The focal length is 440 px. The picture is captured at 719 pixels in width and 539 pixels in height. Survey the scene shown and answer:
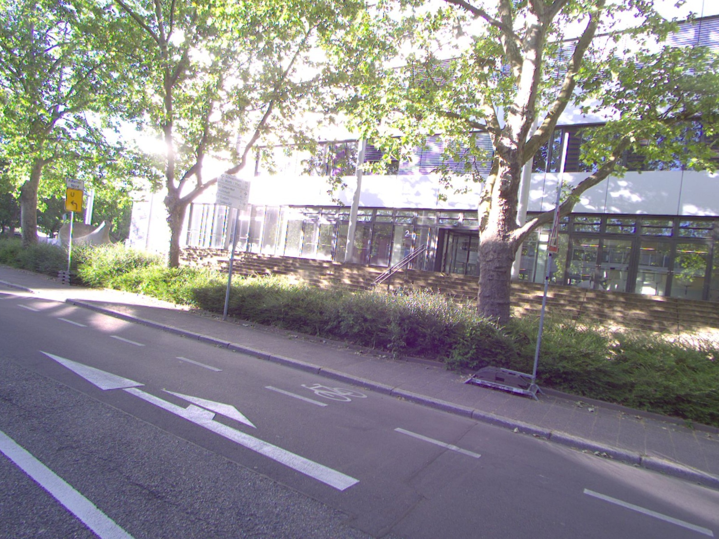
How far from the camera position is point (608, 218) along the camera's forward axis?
18783 mm

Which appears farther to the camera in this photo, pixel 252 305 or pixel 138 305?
pixel 138 305

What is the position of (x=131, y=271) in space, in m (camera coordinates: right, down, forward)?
(-7.62, 0.05, 14.79)

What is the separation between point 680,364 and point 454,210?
15.4 meters

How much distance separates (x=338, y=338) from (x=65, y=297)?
814 centimetres

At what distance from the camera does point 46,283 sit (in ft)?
50.1

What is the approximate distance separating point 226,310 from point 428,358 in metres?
5.46

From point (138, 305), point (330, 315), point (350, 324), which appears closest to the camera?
point (350, 324)

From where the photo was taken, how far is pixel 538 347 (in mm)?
7917

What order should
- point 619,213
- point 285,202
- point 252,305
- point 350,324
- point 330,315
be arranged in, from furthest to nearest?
point 285,202, point 619,213, point 252,305, point 330,315, point 350,324

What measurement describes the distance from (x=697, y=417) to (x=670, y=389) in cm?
48

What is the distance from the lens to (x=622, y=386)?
7.24 m

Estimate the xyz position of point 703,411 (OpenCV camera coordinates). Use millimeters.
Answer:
(4954, 1968, 6370)

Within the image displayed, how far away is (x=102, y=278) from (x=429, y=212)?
604 inches

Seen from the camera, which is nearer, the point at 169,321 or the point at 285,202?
the point at 169,321

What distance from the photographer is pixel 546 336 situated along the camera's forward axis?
8.00 meters

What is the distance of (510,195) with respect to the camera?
28.3ft

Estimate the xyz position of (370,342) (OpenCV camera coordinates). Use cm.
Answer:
(22, 151, 945)

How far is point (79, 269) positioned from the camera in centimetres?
1539

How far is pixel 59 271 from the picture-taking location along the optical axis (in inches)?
632

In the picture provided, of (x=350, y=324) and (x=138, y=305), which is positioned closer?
(x=350, y=324)

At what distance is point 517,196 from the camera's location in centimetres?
874

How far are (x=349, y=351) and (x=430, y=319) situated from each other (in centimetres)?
182
